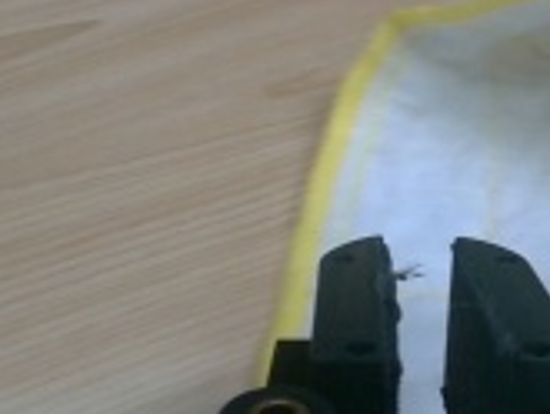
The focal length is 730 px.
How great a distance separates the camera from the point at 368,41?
0.23 m

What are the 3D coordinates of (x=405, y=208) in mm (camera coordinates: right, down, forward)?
(34, 1, 185)

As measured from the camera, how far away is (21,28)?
0.784 feet

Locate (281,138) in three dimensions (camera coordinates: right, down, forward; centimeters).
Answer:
(0.3, -1.8, 20.3)

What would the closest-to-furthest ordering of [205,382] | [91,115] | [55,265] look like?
[205,382]
[55,265]
[91,115]

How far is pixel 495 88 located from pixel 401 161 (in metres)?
0.04

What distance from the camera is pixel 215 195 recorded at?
191mm

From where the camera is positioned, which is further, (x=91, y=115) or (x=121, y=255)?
(x=91, y=115)

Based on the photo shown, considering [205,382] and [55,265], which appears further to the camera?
[55,265]

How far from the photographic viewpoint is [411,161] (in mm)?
195

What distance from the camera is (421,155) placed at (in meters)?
0.20

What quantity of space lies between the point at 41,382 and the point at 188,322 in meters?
0.03

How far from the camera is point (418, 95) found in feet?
0.69

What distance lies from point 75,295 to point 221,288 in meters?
0.03

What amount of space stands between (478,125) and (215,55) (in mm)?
82

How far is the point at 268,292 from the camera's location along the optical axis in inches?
6.72

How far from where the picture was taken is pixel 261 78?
8.66 inches

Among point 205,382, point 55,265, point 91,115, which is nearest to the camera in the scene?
point 205,382

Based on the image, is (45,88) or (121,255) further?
(45,88)

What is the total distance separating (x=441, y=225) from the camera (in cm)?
18.1

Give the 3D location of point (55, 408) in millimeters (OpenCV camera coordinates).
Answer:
(-46, 43, 154)

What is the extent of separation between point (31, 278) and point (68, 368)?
2.7 cm

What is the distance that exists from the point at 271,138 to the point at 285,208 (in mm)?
25
